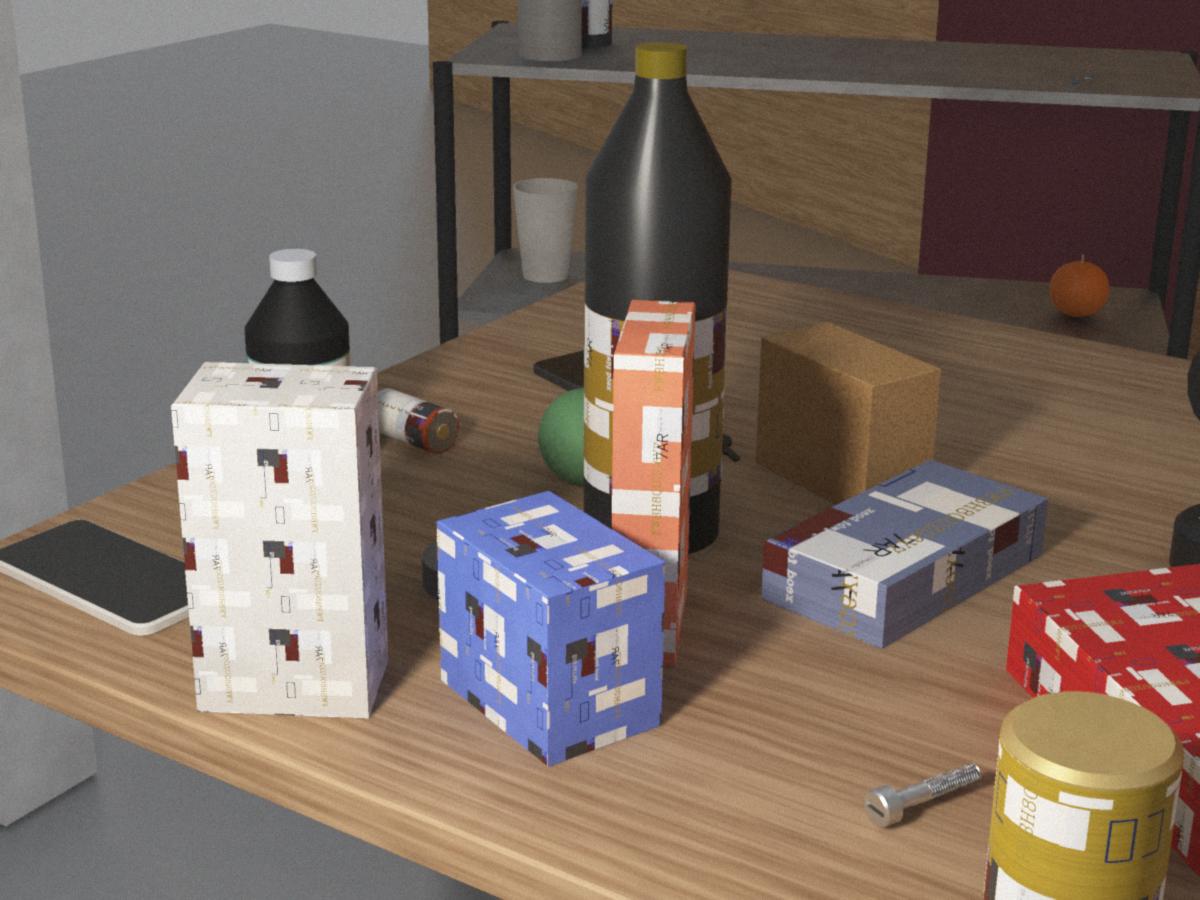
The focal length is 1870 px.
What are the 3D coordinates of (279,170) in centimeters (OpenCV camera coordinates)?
(-86.4, -75.3, 503.8)

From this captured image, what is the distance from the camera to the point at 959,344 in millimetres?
1550

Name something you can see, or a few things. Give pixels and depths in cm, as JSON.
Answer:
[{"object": "box", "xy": [283, 538], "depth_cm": 95.2}]

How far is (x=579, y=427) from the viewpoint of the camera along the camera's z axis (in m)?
1.236

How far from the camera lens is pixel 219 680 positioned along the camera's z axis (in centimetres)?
98.7

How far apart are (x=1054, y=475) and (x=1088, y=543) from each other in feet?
0.359

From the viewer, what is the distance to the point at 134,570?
3.715 ft

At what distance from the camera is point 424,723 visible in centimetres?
98.7

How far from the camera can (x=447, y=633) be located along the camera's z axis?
1.009 metres

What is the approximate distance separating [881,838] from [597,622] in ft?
0.569

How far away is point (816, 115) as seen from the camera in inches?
174.92

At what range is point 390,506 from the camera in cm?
124.2

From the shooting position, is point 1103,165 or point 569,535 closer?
point 569,535

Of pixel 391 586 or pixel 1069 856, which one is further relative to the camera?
pixel 391 586

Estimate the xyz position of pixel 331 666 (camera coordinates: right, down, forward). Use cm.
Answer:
(-14.1, 11.3, 97.9)

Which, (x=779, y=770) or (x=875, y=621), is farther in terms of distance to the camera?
(x=875, y=621)

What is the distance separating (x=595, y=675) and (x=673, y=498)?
0.373ft

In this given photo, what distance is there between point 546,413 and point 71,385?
2.465 m
